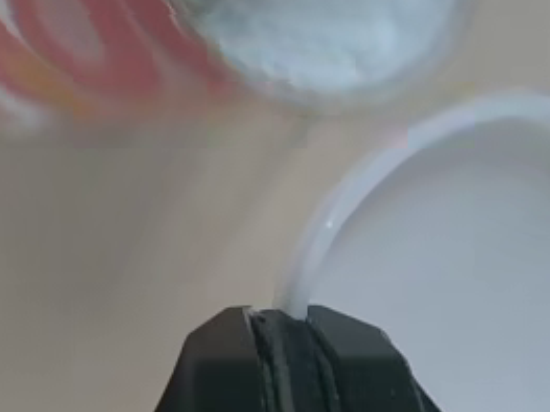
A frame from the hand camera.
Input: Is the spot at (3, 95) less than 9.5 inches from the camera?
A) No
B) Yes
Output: B)
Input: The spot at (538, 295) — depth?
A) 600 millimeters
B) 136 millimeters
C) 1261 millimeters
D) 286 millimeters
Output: B)
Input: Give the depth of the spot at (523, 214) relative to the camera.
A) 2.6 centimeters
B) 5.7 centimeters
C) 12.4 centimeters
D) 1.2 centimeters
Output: C)
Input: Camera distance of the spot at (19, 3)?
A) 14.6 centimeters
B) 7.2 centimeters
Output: A)
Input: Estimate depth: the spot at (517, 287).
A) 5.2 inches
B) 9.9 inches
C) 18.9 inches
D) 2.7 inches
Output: A)
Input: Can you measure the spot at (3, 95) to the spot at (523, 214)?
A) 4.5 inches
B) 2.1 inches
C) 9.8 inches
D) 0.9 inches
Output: A)
